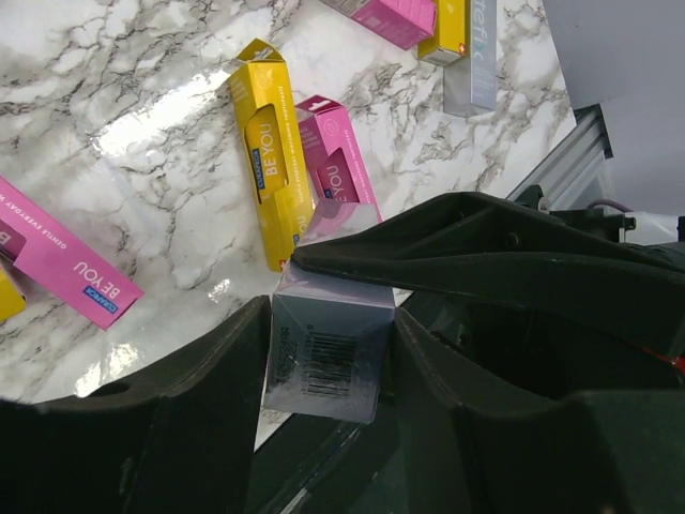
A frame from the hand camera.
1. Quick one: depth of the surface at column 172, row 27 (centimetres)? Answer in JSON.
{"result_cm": 30.4}
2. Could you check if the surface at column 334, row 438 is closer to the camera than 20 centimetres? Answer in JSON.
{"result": false}
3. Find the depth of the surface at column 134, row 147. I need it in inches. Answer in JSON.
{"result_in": 11.6}
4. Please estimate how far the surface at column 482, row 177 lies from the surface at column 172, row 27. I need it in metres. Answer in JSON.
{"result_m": 0.368}
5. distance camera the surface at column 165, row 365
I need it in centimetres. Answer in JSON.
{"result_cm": 9.1}
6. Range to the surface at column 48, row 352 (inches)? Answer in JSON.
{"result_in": 10.7}
